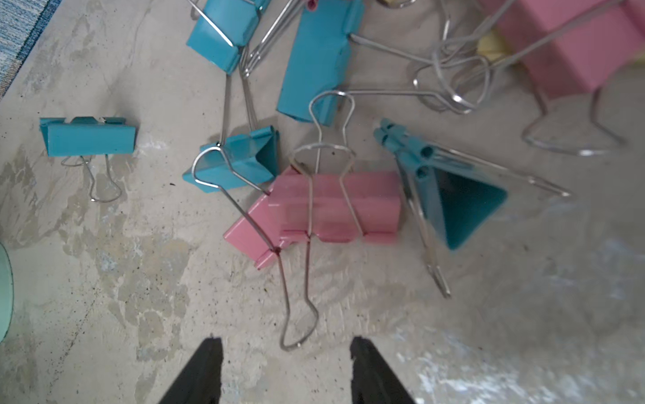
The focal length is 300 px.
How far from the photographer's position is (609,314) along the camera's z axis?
0.365 feet

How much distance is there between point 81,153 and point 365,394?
0.687 feet

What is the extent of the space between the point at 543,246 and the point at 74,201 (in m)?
0.318

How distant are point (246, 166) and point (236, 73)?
2.50 inches

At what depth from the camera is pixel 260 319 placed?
0.535 feet

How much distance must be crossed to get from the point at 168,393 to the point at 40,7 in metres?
0.425

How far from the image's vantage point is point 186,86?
18.7 cm

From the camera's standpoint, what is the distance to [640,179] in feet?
0.356

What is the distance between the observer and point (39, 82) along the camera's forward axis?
0.270 metres

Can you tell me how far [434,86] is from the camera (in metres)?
0.130

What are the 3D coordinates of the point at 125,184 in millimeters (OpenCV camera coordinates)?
(-149, -12, 211)

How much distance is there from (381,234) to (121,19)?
0.827 ft

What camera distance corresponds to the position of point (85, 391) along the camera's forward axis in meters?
0.228

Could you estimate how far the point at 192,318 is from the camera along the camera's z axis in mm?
182

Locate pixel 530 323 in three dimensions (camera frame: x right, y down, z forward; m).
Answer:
(0.073, 0.040, 0.119)

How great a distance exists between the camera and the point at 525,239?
0.120 m

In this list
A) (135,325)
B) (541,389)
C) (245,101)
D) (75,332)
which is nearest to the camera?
(541,389)

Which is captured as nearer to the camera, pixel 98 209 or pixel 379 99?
pixel 379 99

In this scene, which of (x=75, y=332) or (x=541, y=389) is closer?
(x=541, y=389)

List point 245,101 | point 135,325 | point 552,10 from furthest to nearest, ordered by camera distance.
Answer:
point 135,325 > point 245,101 > point 552,10

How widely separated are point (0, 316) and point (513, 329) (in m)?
0.434

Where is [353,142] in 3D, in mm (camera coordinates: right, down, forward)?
(14, -27, 144)

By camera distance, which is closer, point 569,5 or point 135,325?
point 569,5
